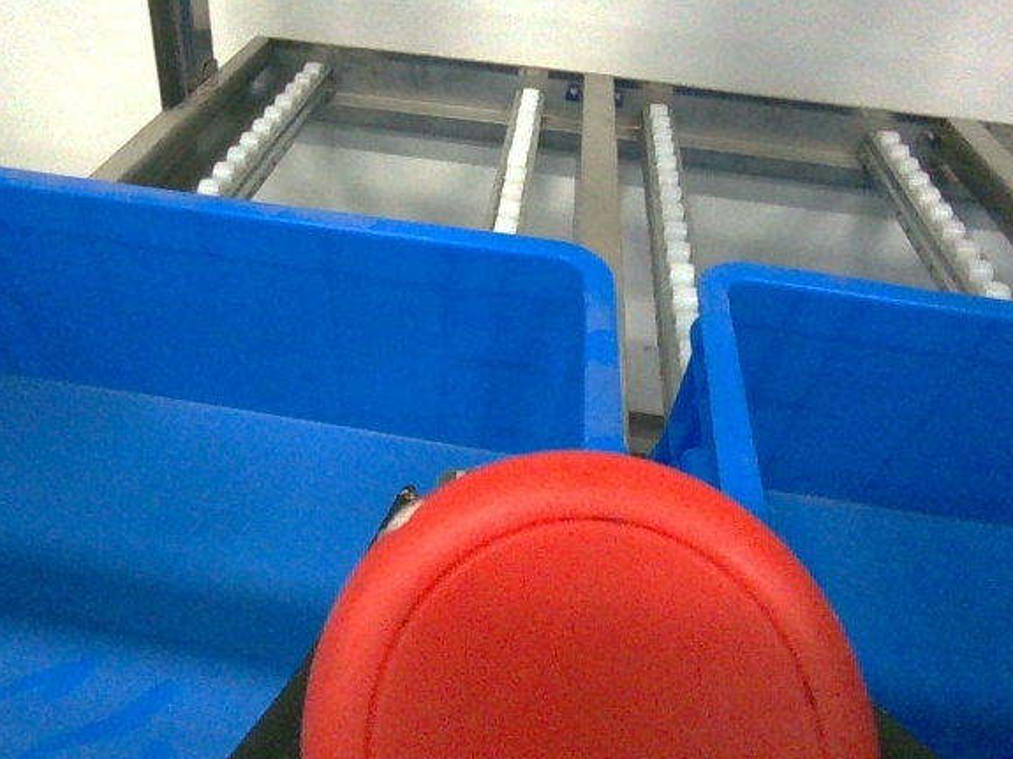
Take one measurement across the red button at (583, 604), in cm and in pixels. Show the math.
True size ≈ 5.0 cm
Edges: (335, 604), (828, 604)
Size in pixels = 828 − 335 = 493 px
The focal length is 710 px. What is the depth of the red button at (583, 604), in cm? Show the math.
Depth = focal length × true size ÷ size in pixels = 710 × 5.0 ÷ 493 = 7.2 cm
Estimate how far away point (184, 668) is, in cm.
35.6
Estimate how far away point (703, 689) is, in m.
0.07
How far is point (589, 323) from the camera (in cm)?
31.8
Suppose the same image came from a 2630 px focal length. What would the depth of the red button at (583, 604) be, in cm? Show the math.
Depth = focal length × true size ÷ size in pixels = 2630 × 5.0 ÷ 493 = 26.7 cm
